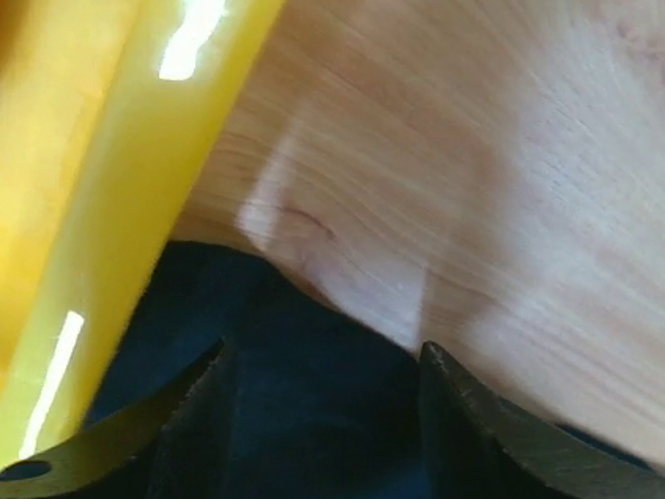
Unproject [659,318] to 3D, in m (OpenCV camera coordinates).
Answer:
(0.077, 0.016, 0.144)

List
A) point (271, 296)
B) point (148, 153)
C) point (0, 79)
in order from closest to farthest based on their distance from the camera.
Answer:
point (148, 153), point (0, 79), point (271, 296)

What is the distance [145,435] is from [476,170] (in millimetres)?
84

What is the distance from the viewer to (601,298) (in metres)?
0.14

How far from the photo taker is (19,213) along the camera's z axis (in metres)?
0.14

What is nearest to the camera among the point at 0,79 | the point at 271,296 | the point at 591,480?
the point at 591,480

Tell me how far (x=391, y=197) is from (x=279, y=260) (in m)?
0.03

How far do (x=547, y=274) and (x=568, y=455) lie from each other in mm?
65

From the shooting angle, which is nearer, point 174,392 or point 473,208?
point 174,392

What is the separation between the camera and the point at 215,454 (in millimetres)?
112

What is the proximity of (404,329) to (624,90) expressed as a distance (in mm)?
72

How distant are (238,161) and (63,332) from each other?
5.2 cm

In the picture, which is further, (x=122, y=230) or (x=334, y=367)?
(x=334, y=367)

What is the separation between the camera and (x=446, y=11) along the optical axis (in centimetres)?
11.6

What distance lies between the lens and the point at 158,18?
85 mm

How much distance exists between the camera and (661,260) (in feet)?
0.45

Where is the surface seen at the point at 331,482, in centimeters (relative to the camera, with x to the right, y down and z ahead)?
(0.0, 7.0, 18.1)

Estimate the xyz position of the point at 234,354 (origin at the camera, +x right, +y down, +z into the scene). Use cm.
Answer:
(-2.3, 2.4, 14.1)

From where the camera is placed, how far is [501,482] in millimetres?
75

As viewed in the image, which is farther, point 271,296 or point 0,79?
point 271,296

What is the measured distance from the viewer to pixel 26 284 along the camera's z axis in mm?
155

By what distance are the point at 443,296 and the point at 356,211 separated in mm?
30

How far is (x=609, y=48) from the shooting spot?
0.12 metres
